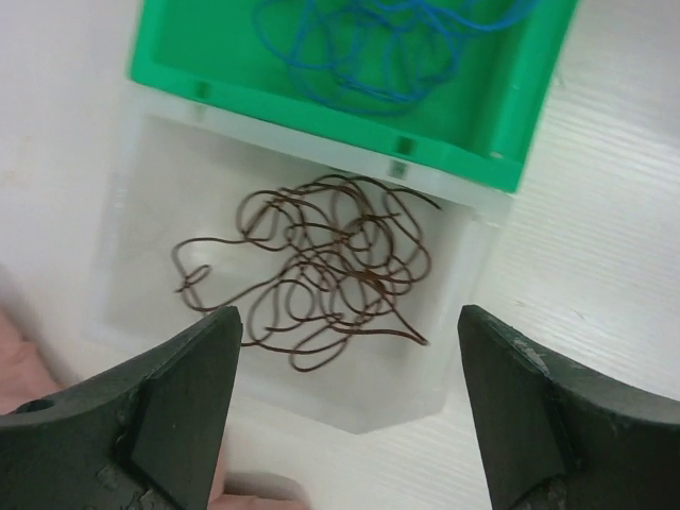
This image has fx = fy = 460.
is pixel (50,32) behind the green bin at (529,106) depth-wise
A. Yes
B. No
A
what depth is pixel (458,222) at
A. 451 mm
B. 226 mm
B
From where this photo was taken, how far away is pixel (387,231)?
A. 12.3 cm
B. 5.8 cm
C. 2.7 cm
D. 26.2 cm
D
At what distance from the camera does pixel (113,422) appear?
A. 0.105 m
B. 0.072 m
B
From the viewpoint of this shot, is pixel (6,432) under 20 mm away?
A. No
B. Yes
A
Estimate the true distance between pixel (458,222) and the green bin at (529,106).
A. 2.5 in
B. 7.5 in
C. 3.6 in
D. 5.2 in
A
